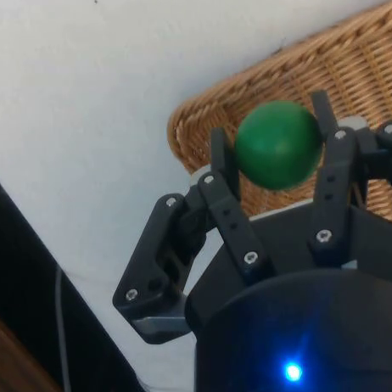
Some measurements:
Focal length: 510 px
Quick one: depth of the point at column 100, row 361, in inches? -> 42.4 in
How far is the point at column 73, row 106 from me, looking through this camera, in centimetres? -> 45.2 cm
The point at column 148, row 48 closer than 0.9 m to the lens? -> yes
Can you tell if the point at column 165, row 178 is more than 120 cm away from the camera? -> no
